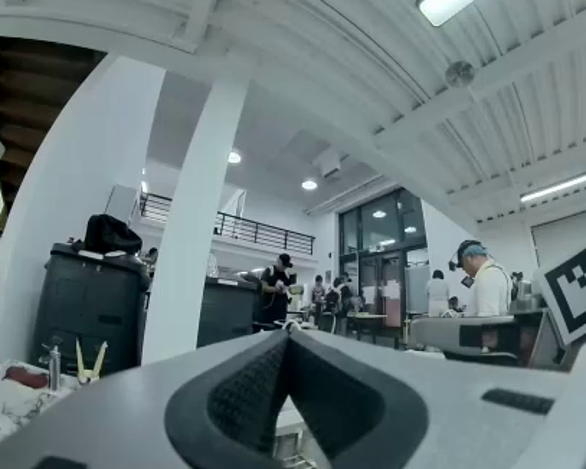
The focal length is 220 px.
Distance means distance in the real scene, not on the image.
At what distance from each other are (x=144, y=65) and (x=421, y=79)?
2.548 m

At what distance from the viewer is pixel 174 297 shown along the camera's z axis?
31.19 inches

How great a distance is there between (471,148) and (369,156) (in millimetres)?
1372

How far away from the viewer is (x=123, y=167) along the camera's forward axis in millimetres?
2093

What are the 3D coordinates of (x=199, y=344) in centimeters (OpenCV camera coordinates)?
(-54.2, 64.6, 113.0)

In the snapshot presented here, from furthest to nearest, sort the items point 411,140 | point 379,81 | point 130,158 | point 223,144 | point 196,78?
point 130,158 > point 411,140 > point 379,81 > point 196,78 > point 223,144

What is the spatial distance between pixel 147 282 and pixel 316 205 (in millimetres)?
5245

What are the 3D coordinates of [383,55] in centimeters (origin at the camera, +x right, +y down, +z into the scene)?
(68.8, -134.3, 127.6)

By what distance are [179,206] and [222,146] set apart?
411 millimetres

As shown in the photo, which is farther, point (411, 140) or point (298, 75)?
point (411, 140)

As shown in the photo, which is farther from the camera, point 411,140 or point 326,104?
point 411,140

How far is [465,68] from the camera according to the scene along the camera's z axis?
0.901 meters

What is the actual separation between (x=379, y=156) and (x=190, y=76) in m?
1.844

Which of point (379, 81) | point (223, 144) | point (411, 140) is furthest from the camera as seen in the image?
point (411, 140)

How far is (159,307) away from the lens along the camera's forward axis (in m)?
0.749

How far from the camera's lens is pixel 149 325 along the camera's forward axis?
0.710m

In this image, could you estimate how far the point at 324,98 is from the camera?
168.9 cm

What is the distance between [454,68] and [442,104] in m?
0.604

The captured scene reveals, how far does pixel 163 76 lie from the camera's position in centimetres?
231.7

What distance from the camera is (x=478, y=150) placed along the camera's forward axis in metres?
2.070

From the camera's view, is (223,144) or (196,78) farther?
(196,78)

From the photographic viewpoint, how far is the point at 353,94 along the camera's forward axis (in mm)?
1669

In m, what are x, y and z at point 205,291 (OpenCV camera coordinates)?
(-0.514, 0.336, 1.199)
